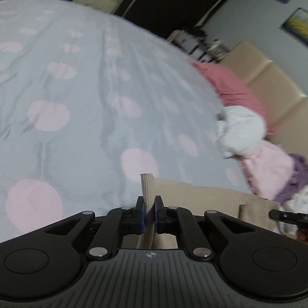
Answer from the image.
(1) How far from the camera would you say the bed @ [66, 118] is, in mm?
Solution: 236 millimeters.
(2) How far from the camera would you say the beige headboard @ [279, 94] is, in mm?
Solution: 976 millimeters.
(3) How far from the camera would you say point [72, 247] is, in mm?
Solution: 59 millimeters.
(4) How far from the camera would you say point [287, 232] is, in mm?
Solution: 444 millimeters.
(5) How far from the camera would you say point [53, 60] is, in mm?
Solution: 284 millimeters.
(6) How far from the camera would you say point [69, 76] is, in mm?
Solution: 288 millimeters.
